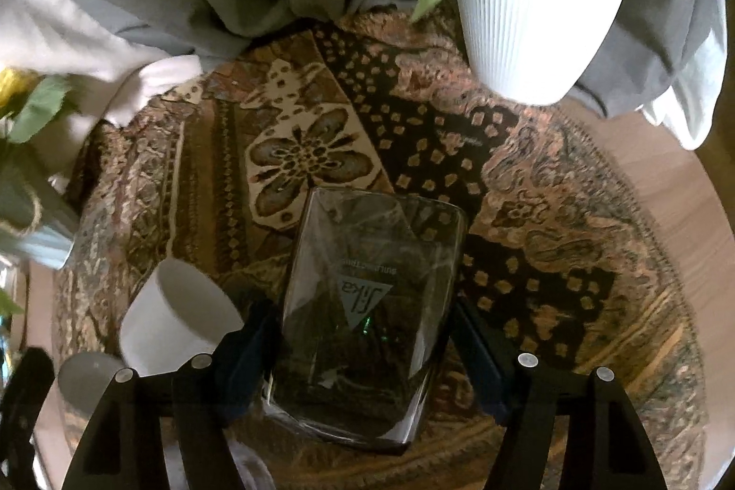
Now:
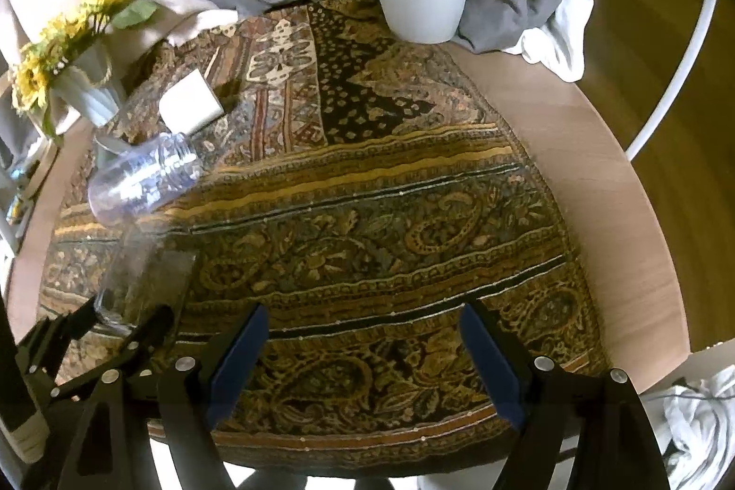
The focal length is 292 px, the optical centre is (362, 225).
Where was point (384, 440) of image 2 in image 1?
out of view
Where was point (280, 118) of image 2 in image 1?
hidden
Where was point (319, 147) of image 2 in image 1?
[476, 422]
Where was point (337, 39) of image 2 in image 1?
[397, 100]
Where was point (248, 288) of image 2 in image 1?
out of view
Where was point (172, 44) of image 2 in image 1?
[115, 125]
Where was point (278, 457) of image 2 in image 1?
out of view
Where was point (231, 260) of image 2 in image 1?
out of view
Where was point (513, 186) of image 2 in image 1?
[679, 383]
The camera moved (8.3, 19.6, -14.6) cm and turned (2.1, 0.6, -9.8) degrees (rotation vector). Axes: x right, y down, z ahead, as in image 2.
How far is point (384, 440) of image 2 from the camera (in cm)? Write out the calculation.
In image 1: out of view, so can't triangulate
Estimated depth ≈ 14.8 cm
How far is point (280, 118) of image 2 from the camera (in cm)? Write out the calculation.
In image 1: hidden, so can't triangulate
Estimated depth ≈ 29.8 cm
